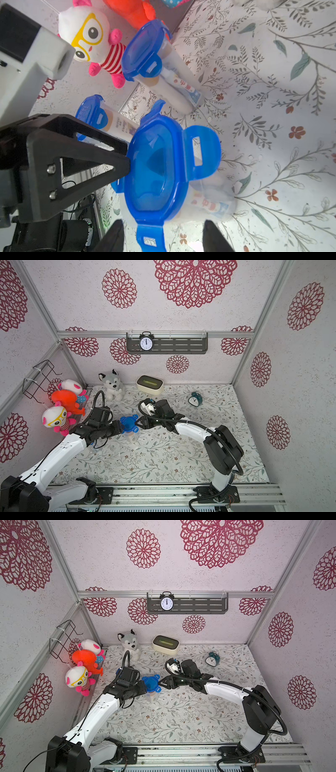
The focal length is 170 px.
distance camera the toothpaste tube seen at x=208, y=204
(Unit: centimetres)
approximately 17.1 cm
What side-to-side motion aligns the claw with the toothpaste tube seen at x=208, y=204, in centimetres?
right: 4.5 cm
